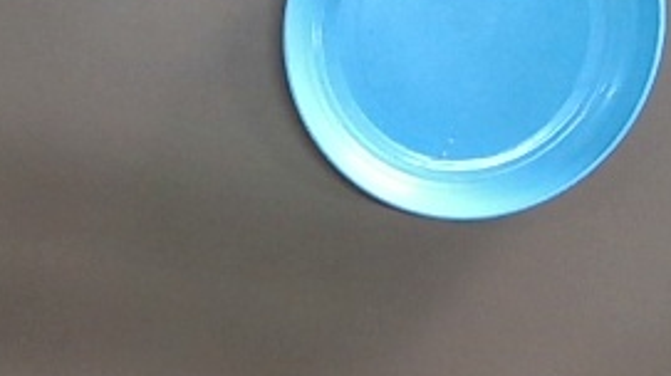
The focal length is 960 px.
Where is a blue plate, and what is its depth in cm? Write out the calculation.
Position in the image: (476, 3)
Edge pixels: (285, 25), (662, 25)
Size in the image = 662 - 285 = 377 px
Real size ≈ 19.7 cm
Distance = focal length · real size / size in the image = 960 · 19.7 / 377 = 50.2 cm
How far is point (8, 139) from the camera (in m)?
0.536
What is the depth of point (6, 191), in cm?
54.5
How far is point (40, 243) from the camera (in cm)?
55.3
